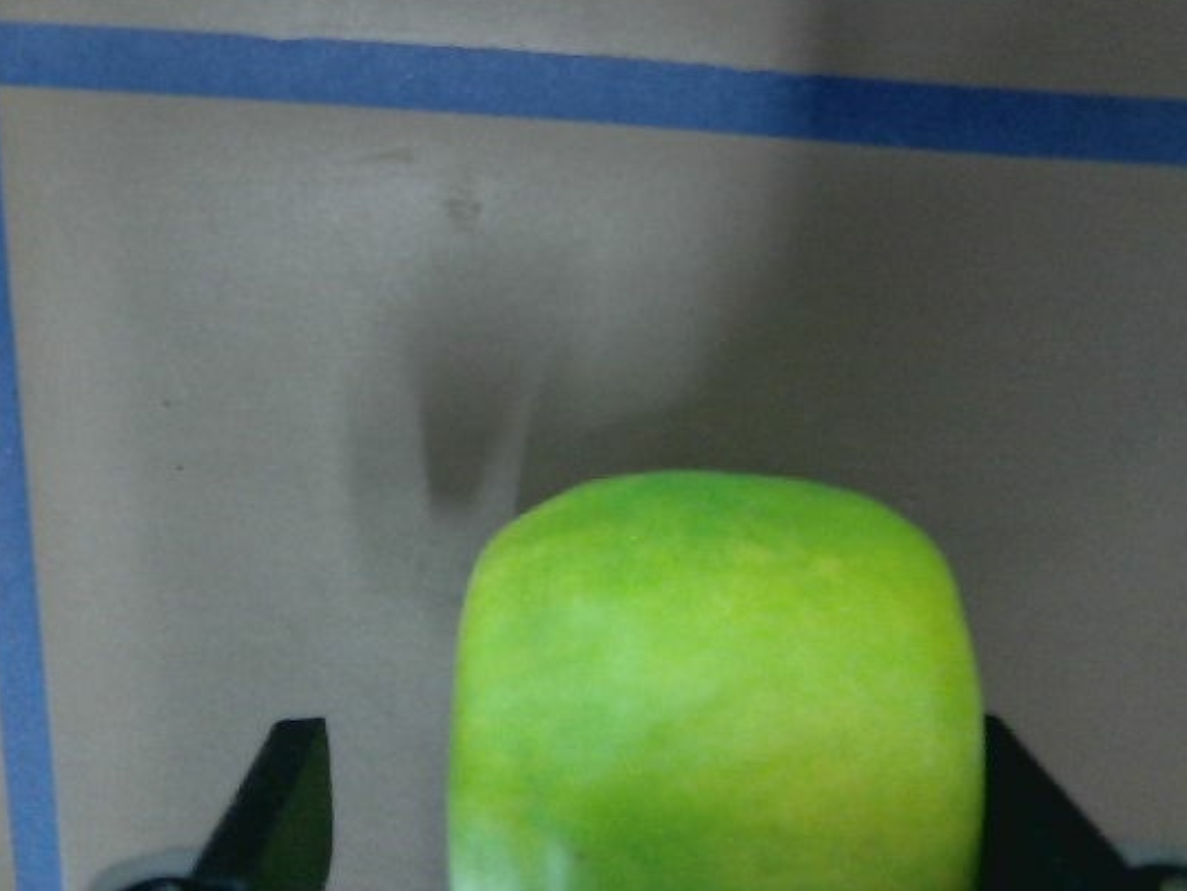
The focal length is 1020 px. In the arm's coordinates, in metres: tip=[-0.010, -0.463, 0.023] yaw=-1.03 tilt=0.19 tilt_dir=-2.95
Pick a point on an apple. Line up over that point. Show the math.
Apple: pixel (716, 681)
Spot straight below the gripper: (639, 631)
Error right in the picture ≈ 0.008 m
Error up in the picture ≈ 0.029 m (measured in the arm's xy plane; from this camera angle, the point appears below the landing spot)
Picture right, in the arm's axes = (cos(yaw), sin(yaw)) = (cos(-1.03), sin(-1.03)) = (0.515, -0.857)
Picture up, in the arm's axes = (-sin(yaw), cos(yaw)) = (0.857, 0.515)
Move = error right · picture right + error up · picture up = 0.008 · (0.515, -0.857) + 0.029 · (0.857, 0.515) = (0.029, 0.008) m
Target = tip + move = (-0.010, -0.463) + (0.029, 0.008) = (0.019, -0.455) m
Distance to move = √(0.029² + 0.008²) = 0.030 m
Already lined up (within 0.02 m)? 0.030 ≥ 0.02, so no
